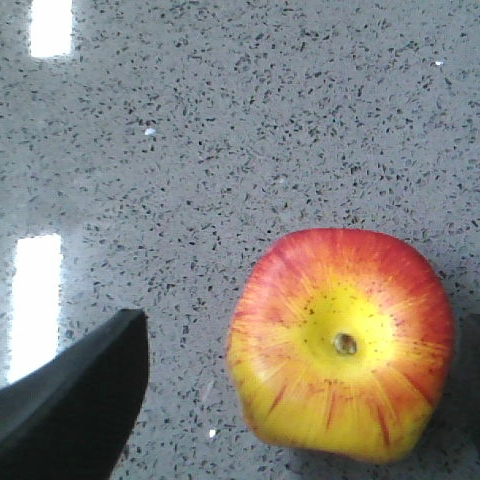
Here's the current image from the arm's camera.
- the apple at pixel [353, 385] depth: 12 cm.
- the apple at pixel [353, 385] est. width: 6 cm.
